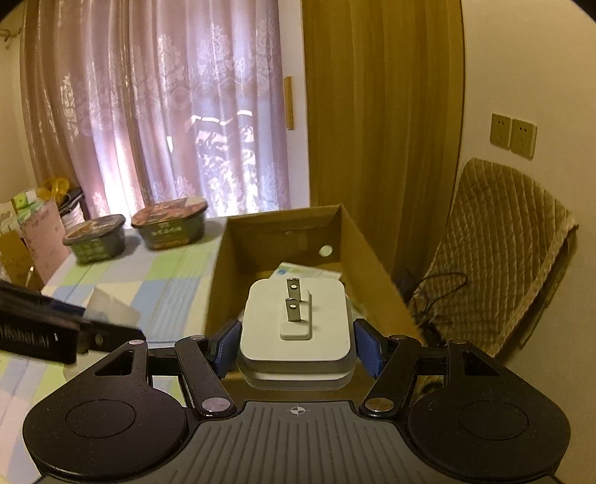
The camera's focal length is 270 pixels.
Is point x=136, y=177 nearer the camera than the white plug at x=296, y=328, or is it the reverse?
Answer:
The white plug at x=296, y=328
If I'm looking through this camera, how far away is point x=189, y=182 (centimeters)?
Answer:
Approx. 155.9 centimetres
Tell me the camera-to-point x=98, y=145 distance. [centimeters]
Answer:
Approx. 127.5 centimetres
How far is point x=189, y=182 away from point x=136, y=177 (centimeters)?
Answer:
Approx. 33.6 centimetres
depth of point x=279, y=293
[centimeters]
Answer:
Approx. 14.0 centimetres
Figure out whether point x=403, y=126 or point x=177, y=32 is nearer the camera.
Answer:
Point x=403, y=126
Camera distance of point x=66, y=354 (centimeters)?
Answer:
Approx. 8.3 centimetres
